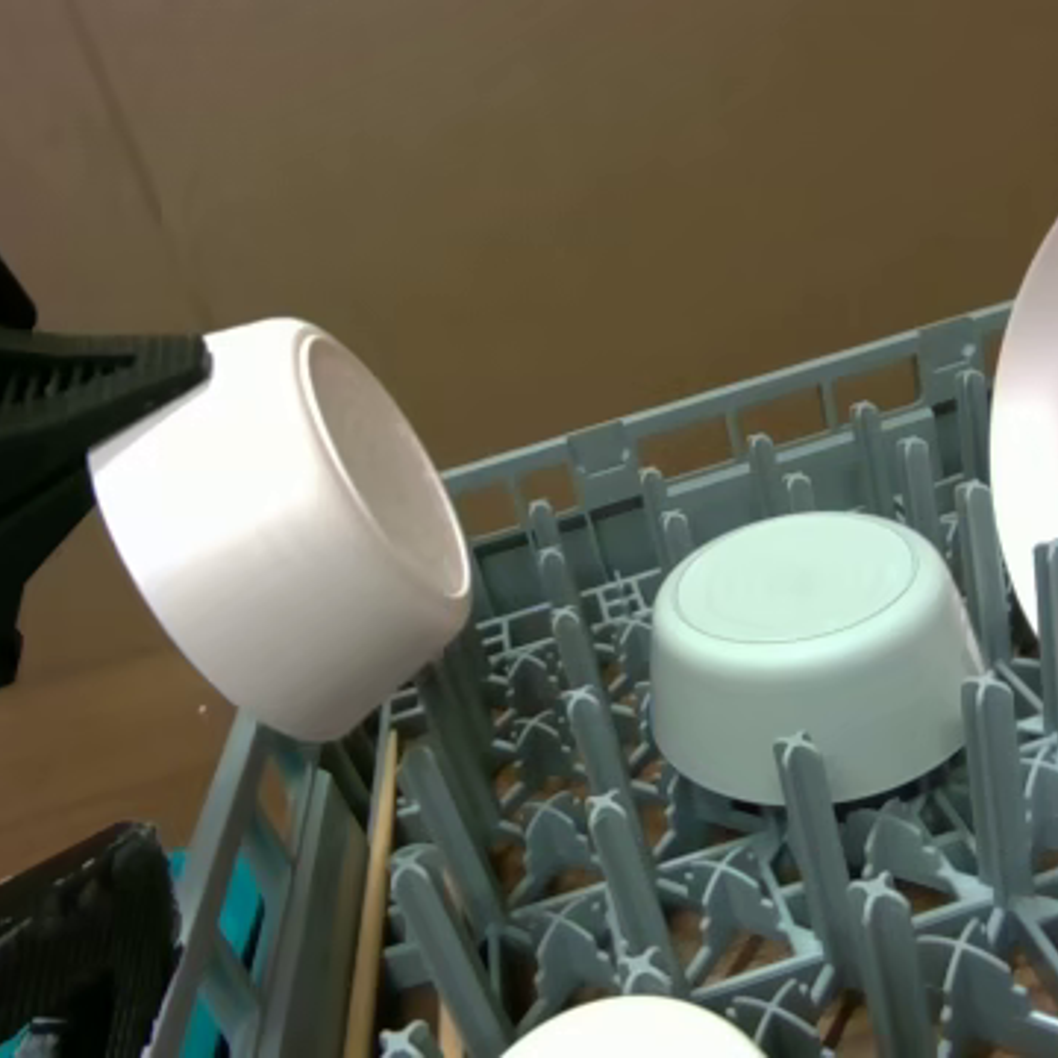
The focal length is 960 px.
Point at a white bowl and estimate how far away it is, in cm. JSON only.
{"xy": [812, 630], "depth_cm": 28.3}
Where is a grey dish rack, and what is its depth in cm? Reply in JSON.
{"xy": [562, 797], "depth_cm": 35.2}
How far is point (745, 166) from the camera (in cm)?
54.8
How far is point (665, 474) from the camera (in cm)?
52.0
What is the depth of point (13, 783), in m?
0.52
